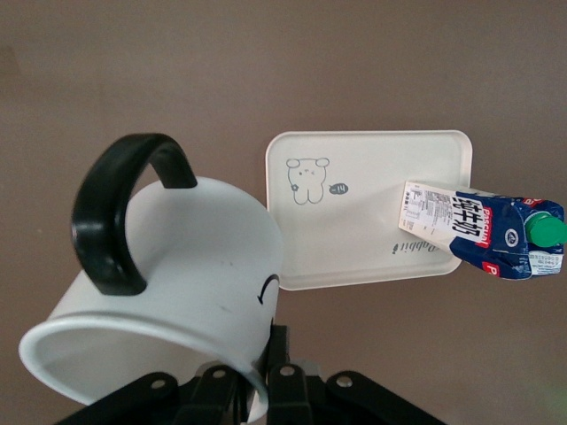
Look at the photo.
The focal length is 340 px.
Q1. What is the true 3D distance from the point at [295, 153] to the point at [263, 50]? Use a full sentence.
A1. Taking depth into account, the point at [295, 153] and the point at [263, 50] are 13cm apart.

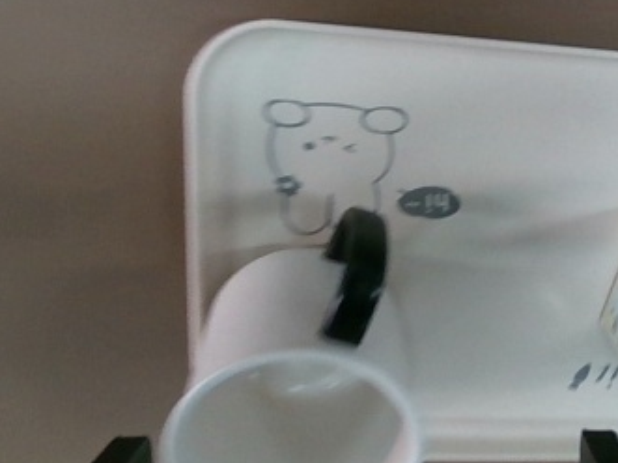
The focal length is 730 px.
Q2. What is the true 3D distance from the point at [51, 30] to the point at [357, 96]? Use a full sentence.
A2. Taking depth into account, the point at [51, 30] and the point at [357, 96] are 12cm apart.

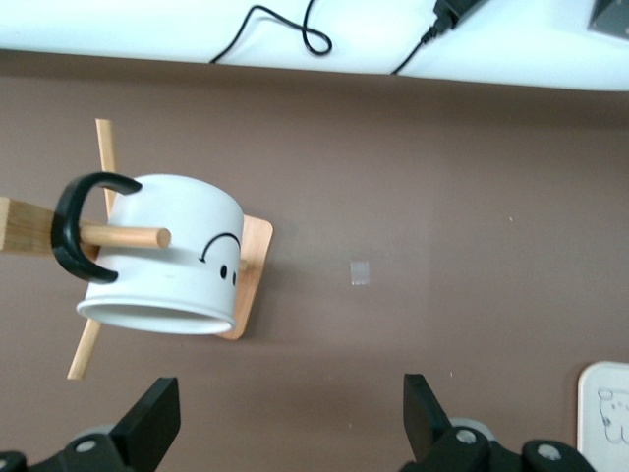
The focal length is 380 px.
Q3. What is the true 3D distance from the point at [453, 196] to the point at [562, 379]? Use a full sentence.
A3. Taking depth into account, the point at [453, 196] and the point at [562, 379] are 27cm apart.

